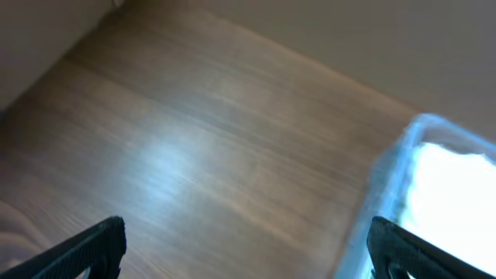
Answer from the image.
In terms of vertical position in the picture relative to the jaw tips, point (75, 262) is further down.
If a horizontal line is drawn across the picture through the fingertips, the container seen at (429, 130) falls above it.
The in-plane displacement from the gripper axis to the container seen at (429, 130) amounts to 28.9 cm right and 8.9 cm down.
